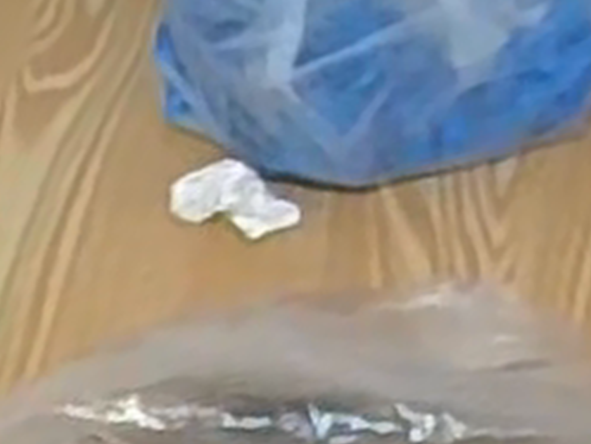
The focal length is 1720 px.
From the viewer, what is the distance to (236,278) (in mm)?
700

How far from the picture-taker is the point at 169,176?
0.747 m

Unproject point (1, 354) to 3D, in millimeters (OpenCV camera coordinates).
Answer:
(-116, 53, 673)

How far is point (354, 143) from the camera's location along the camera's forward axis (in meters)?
0.695

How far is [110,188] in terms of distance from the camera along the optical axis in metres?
0.743

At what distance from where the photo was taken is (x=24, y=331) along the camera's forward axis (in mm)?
683

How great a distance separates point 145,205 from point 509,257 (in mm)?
153

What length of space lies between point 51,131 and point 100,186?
4.5 cm

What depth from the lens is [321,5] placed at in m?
0.697

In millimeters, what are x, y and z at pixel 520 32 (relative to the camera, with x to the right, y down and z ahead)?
(94, -80, 730)

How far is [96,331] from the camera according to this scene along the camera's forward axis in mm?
683

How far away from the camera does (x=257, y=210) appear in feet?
2.360

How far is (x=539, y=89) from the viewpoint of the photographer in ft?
2.400

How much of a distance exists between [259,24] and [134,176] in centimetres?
10.1

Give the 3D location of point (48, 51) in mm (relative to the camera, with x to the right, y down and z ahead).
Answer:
(-118, -82, 814)
